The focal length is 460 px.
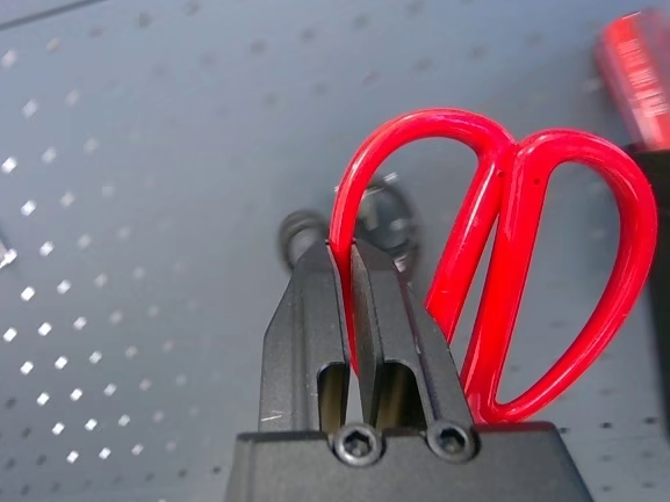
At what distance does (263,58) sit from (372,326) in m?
0.180

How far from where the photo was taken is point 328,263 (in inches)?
4.55

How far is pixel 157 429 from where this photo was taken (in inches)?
11.67

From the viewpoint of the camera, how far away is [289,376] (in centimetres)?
8.2

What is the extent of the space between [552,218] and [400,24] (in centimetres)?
12.5

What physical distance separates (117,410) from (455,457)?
29.1cm

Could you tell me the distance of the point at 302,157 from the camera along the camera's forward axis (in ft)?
0.795

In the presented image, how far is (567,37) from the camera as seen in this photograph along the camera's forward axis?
0.709 ft

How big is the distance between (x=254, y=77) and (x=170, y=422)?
0.221 m

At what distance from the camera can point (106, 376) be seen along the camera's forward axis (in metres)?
0.290

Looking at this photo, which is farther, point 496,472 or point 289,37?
point 289,37

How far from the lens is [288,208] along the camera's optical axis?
0.825 ft

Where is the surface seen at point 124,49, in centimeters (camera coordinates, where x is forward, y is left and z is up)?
(23.5, 11.1, 10.6)

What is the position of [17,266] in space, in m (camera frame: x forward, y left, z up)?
(0.276, 0.196, -0.009)

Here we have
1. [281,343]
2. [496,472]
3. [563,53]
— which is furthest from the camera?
[563,53]

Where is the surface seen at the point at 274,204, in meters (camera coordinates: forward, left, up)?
(0.252, 0.034, 0.026)

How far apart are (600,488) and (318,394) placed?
26.8 centimetres

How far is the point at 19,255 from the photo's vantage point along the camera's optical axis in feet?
0.899

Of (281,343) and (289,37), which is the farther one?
(289,37)

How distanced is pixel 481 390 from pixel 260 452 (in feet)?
0.265

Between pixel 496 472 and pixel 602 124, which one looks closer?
pixel 496 472

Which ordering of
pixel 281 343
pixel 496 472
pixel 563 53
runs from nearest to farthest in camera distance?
pixel 496 472 < pixel 281 343 < pixel 563 53

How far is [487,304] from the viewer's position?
12.1 centimetres
